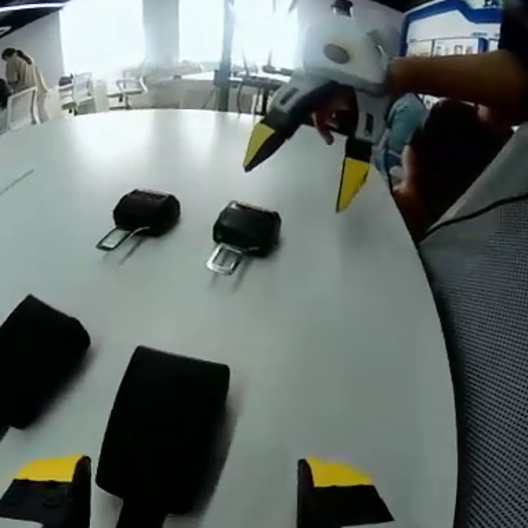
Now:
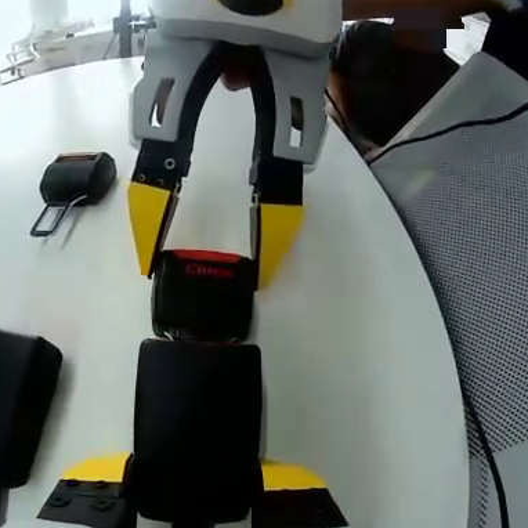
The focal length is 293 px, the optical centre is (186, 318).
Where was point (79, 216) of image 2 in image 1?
[140, 242]
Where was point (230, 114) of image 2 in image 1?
[296, 179]
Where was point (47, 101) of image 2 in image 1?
[142, 137]
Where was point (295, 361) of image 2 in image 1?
[284, 399]
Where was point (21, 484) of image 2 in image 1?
[22, 427]
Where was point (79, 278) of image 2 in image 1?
[125, 290]
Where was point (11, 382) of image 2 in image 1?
[43, 344]
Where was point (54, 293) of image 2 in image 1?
[102, 296]
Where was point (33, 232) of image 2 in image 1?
[99, 246]
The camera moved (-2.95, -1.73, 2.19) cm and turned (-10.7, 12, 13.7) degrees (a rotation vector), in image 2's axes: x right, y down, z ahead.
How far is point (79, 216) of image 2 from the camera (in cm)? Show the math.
Match in image 1: (140, 242)
Lens distortion: too large to triangulate
Depth ≈ 18.9 cm
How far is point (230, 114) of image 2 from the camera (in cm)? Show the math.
Match in image 1: (296, 179)
Lens distortion: too large to triangulate
Depth ≈ 27.5 cm
